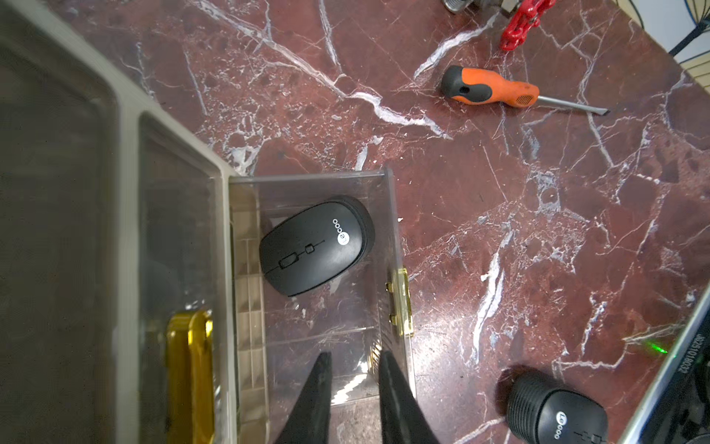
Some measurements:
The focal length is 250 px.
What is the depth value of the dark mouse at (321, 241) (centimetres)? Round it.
20 cm

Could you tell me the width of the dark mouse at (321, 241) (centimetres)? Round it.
6 cm

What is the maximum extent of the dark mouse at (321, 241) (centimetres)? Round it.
10 cm

